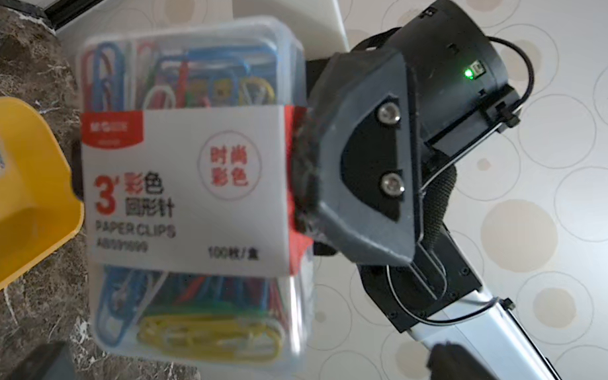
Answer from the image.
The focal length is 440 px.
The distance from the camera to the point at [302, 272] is 10 cm.
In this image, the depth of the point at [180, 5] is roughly 74 cm.
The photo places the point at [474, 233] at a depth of 75 cm.
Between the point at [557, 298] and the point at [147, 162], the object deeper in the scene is the point at [557, 298].
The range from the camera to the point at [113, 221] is 10 cm.
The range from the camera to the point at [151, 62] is 9 cm.
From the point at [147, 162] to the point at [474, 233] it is 72 cm.
